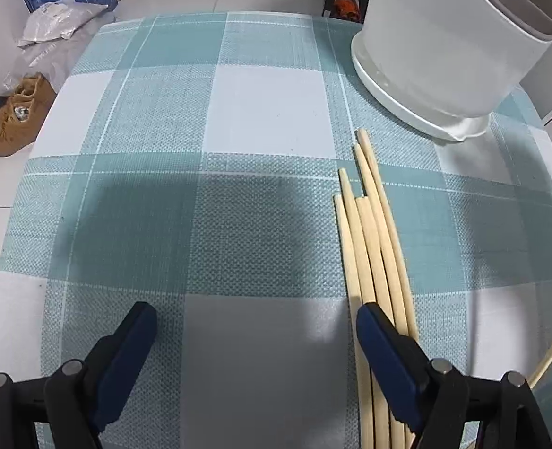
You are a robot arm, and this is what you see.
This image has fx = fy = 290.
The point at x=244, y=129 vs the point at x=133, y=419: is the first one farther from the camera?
Yes.

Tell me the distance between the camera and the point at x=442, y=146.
From the look of it, the point at x=442, y=146 is 16.4 cm from the camera.

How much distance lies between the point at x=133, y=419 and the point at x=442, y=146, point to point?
The distance separating the point at x=133, y=419 and the point at x=442, y=146 is roughly 22.9 cm.

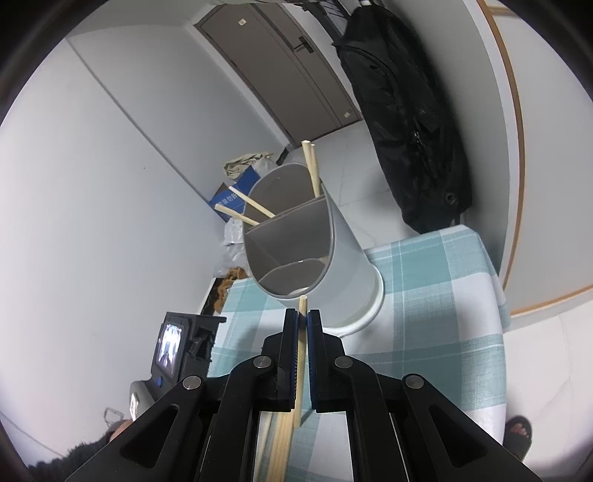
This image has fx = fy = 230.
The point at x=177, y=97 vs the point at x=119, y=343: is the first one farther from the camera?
Yes.

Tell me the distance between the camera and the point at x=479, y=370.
From the look of it, the point at x=479, y=370 is 14.7 cm from the camera.

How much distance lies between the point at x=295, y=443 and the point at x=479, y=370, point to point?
The distance separating the point at x=295, y=443 and the point at x=479, y=370 is roughly 20.8 cm.

